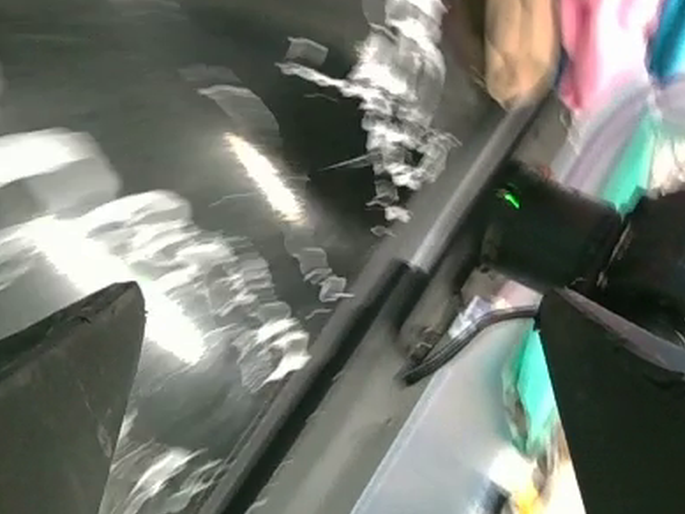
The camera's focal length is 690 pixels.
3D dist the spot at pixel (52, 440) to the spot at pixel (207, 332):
5.2 inches.
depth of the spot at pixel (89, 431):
4.8 inches.
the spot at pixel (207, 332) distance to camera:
9.5 inches.
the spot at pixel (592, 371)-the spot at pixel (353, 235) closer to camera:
The spot at pixel (592, 371).
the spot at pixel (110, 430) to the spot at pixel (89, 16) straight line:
3.6 inches.
